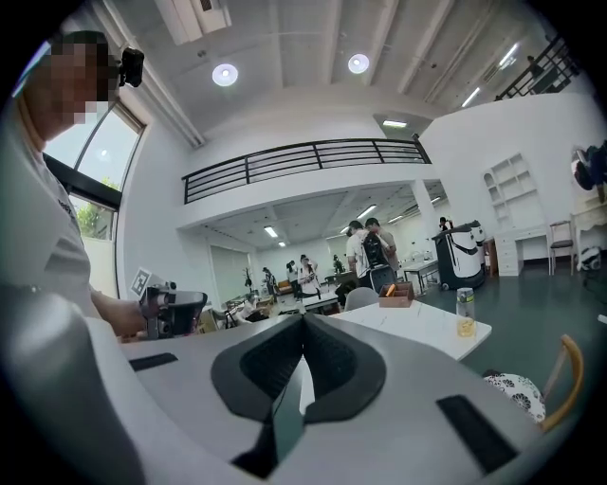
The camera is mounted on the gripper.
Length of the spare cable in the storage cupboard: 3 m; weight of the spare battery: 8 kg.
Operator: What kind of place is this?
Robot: A large indoor workspace
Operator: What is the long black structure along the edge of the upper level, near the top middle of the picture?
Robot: It is a metal railing.
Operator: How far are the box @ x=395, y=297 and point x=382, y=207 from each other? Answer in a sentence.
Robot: The direct distance between the box @ x=395, y=297 and point x=382, y=207 works out to 539 centimeters.
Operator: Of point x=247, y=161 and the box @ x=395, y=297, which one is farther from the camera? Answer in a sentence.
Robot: Of the box @ x=395, y=297 and point x=247, y=161, the camera is farther from point x=247, y=161.
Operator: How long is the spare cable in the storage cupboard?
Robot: The spare cable is 3 m long.
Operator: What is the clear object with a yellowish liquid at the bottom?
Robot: It is a clear bottle or jar.
